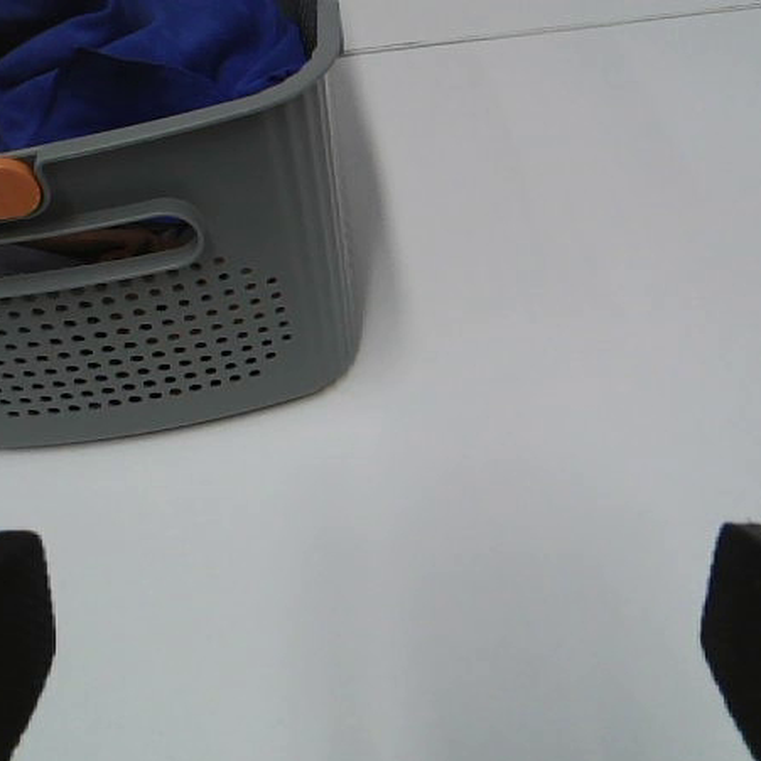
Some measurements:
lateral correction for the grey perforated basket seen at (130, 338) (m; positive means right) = -0.111
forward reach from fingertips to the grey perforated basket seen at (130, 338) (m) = 0.268
